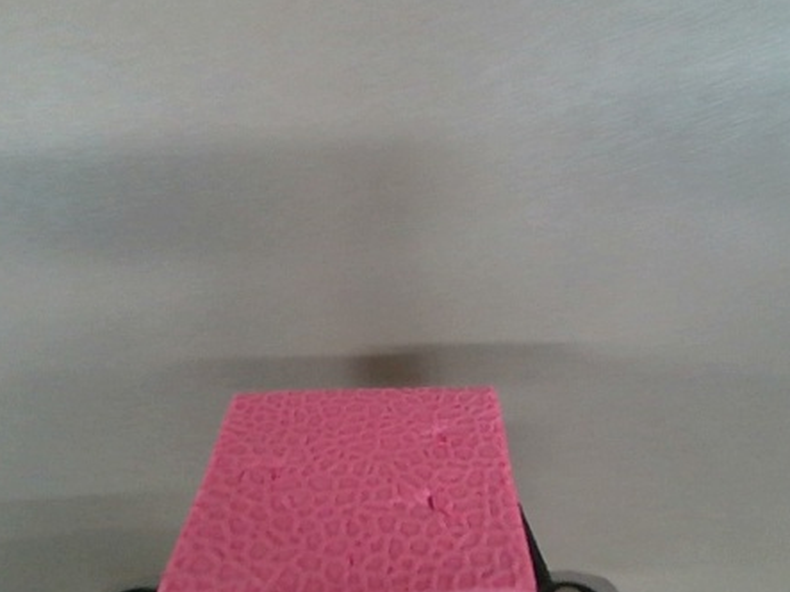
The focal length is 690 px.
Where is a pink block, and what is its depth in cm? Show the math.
Pixel: (350, 564)
Opposite edges: (173, 551), (524, 545)
Size in pixels = sqrt((524 - 173)^2 + (551 - 545)^2) = 351 px
Physical size ≈ 5.7 cm
Distance from the camera = focal length * physical size / size in pixels = 690 * 5.7 / 351 = 11.2 cm
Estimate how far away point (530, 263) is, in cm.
19.1
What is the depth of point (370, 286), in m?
0.19
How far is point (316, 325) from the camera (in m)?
0.20
